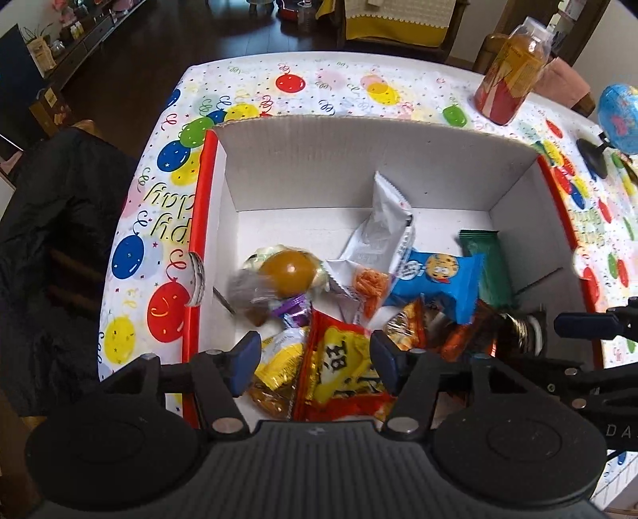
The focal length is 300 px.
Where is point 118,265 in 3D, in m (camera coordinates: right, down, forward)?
(-0.193, 0.000, 0.247)

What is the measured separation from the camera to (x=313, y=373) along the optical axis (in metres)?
0.190

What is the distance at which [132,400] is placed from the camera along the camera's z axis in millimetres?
60

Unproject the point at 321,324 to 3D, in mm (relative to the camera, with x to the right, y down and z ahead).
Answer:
(4, 42, 211)

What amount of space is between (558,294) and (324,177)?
227 millimetres

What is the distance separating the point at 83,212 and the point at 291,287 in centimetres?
33.5

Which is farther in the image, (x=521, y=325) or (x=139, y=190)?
(x=139, y=190)

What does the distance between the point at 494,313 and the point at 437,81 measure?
0.384m

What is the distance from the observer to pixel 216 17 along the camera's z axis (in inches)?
71.79

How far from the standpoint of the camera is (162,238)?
260 mm

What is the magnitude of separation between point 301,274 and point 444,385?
15.5 cm

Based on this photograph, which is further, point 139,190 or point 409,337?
point 139,190

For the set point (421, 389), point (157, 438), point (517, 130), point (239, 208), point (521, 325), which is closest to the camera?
point (157, 438)

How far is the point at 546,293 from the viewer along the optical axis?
207 mm

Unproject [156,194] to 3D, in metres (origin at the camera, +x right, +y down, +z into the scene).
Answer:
(-0.169, -0.075, 0.277)

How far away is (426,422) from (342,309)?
17.7 centimetres

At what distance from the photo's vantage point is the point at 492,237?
0.274m

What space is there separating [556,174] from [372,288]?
0.401m

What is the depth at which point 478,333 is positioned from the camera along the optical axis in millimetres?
195

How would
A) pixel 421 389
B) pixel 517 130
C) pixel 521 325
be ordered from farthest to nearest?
pixel 517 130
pixel 521 325
pixel 421 389

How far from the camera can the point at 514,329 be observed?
0.183 m

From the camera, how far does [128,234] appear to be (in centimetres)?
25.9

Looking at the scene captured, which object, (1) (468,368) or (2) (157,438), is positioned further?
(1) (468,368)
